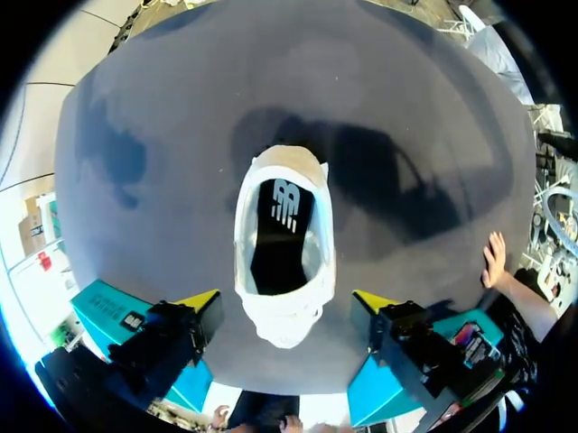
> Can you tell how far the dark insole at x=278, y=236 is from the camera?
About 212 mm
> Is it the spot at x=349, y=72 or the spot at x=161, y=142 that's farther from the camera?
The spot at x=161, y=142
> Please tell me whether the spot at x=240, y=225 or the spot at x=173, y=294 is farther from the camera.
The spot at x=173, y=294
> I'd like the distance from the camera to the spot at x=398, y=278.
About 269 mm
> Find the distance between the spot at x=413, y=225 and the camera.
About 245 mm
> What's the camera depth reading for the spot at x=208, y=277?
About 287 mm
